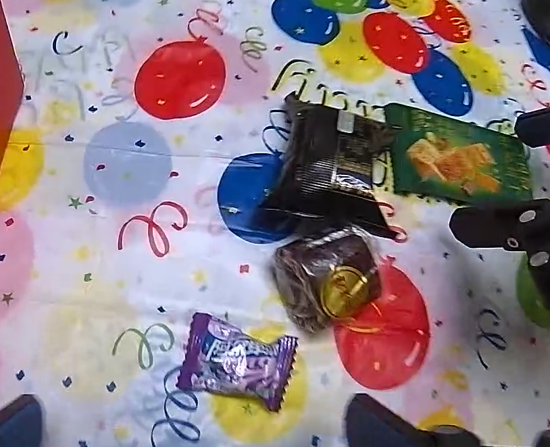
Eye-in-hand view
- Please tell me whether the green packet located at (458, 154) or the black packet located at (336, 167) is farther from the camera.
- That would be the green packet.
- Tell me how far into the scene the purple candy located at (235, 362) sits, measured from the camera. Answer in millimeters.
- That's 178 millimeters.
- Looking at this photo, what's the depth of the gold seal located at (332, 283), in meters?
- The camera is 0.18 meters from the gold seal located at (332, 283).
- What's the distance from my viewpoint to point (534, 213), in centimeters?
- Looks like 17 centimeters.
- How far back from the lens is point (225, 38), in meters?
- About 0.26 meters from the camera.
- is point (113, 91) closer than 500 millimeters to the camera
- Yes.
